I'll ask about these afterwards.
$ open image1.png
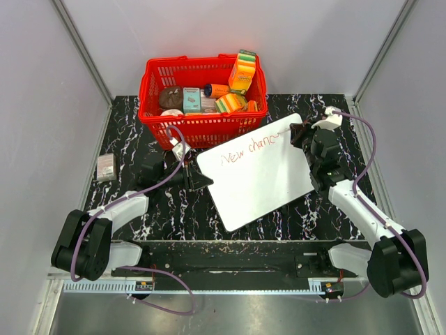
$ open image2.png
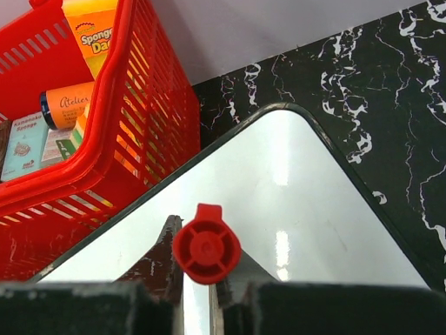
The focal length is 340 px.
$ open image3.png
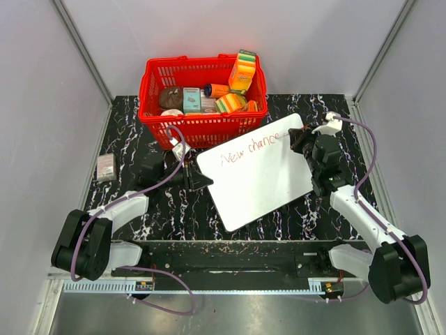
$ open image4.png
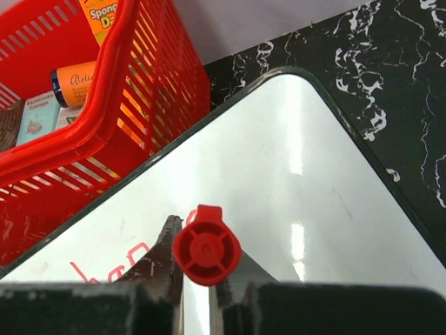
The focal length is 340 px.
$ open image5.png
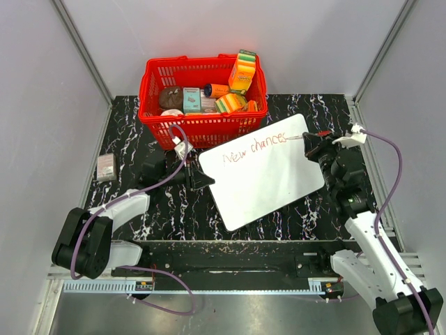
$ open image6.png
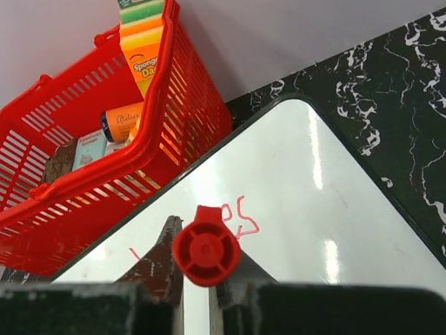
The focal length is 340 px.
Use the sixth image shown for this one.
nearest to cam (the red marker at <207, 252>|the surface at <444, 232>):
The red marker at <207, 252>
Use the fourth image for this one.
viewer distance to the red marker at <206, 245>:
85 mm
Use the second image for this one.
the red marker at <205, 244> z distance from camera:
85 mm
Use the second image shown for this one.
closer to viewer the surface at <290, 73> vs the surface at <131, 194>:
The surface at <131, 194>
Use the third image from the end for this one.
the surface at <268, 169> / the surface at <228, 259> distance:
133 mm
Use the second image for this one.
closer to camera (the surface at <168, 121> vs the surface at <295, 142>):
The surface at <295, 142>
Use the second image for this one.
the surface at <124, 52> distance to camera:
284 mm
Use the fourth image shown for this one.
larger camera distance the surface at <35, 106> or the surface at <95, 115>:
The surface at <35, 106>
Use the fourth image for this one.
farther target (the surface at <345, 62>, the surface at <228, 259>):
The surface at <345, 62>
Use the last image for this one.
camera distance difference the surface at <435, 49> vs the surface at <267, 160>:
225 mm
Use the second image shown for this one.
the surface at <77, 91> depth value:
460 mm
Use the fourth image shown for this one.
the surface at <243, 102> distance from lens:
217 mm
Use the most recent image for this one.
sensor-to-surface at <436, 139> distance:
423 mm
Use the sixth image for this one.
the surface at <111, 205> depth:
396 mm
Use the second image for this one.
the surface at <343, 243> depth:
198 mm
